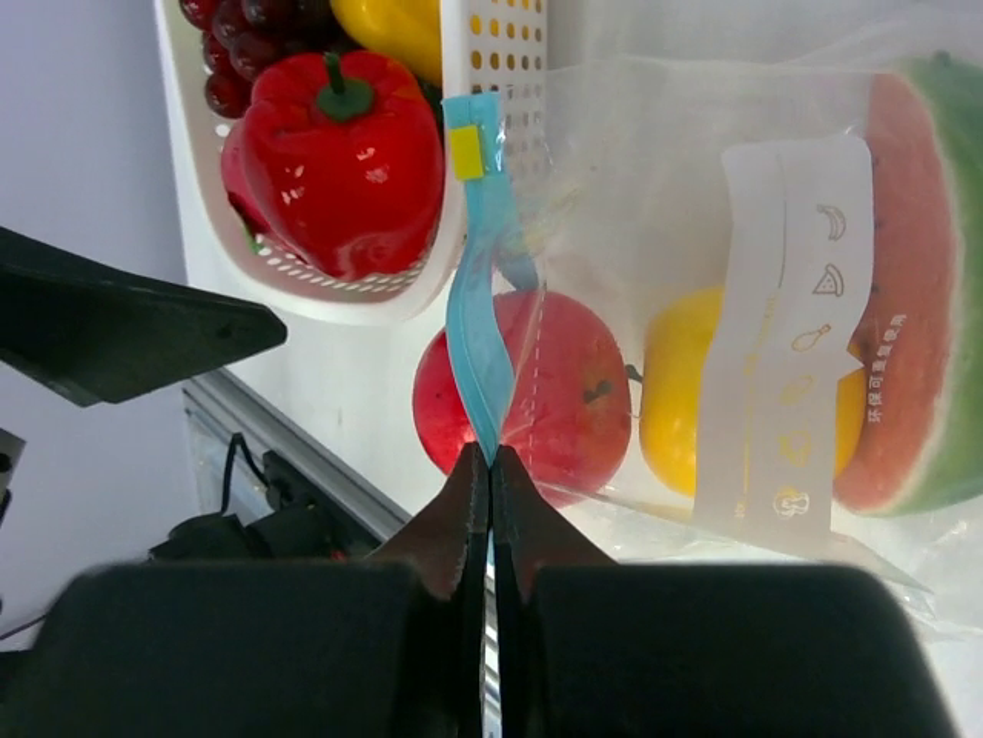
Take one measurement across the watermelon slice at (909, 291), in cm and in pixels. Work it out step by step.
Physical size ≈ 14.5 cm
Edge pixels: (909, 62), (909, 512)
Apparent size = 512 − 62 = 450 px
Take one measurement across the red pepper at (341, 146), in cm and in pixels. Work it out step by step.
Physical size ≈ 9.1 cm
Edge pixels: (332, 54), (355, 279)
Apparent size = √((355 − 332)² + (279 − 54)²) = 226 px
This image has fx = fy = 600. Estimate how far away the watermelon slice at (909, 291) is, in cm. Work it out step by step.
Depth = focal length × physical size ÷ apparent size = 600 × 14.5 ÷ 450 = 19.3 cm
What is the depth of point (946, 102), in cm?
18.4
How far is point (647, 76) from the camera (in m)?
0.250
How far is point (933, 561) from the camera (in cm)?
22.4
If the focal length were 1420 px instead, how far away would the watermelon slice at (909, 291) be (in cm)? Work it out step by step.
Depth = focal length × physical size ÷ apparent size = 1420 × 14.5 ÷ 450 = 45.8 cm
